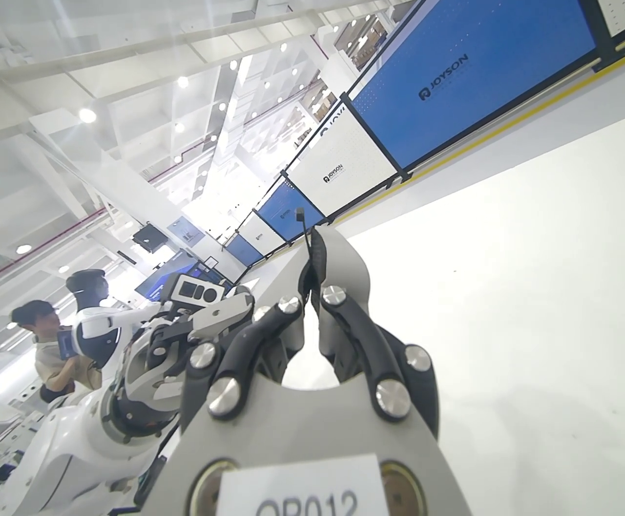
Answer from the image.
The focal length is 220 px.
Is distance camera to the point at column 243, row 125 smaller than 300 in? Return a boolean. True
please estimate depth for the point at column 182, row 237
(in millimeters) The depth is 3476 mm.
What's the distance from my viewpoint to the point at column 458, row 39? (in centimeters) It's about 138.2 cm away.
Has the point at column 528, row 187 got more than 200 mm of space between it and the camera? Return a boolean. True
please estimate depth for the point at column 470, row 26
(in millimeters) Maybe 1327 mm.
